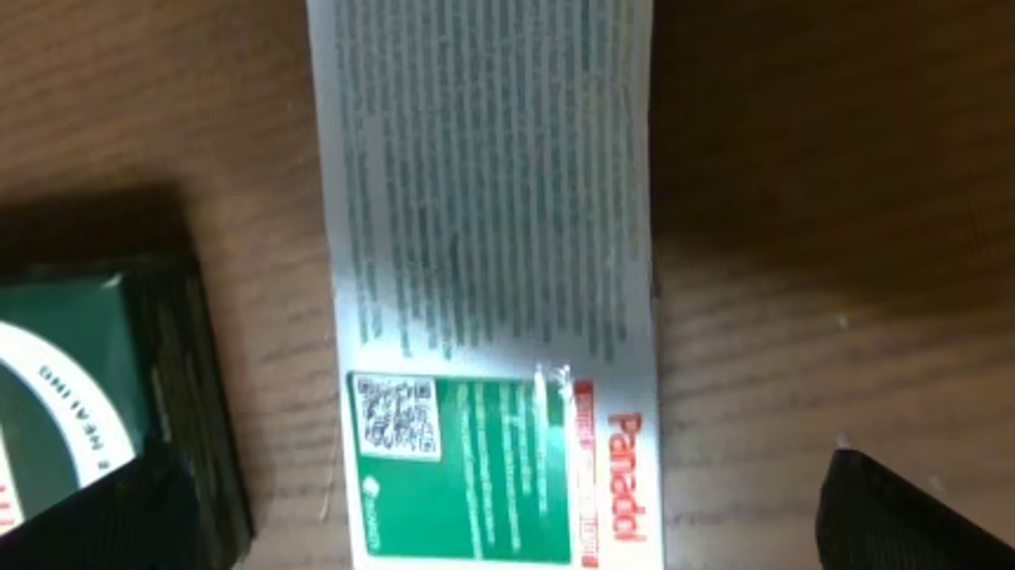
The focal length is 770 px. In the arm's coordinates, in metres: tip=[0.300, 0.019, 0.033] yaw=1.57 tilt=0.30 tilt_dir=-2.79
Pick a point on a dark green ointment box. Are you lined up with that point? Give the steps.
Dark green ointment box: at (3, 387)
Going straight down, the gripper lands at: (521, 434)
Offset right in the picture: about -0.086 m
Offset up in the picture: about 0.004 m
Picture right, in the arm's axes = (cos(yaw), sin(yaw)) = (cos(1.57), sin(1.57)) = (0.001, 1.000)
Picture up, in the arm's axes = (-sin(yaw), cos(yaw)) = (-1.000, 0.001)
Move = offset right * picture right + offset up * picture up = -0.086 * (0.001, 1.000) + 0.004 * (-1.000, 0.001) = (-0.004, -0.086) m
New position = tip + move = (0.300, 0.019) + (-0.004, -0.086) = (0.296, -0.067) m
Distance to move = sqrt((-0.004)^2 + (-0.086)^2) = 0.086 m
Lined up (within 0.02 m)? 0.086 >= 0.02, so no
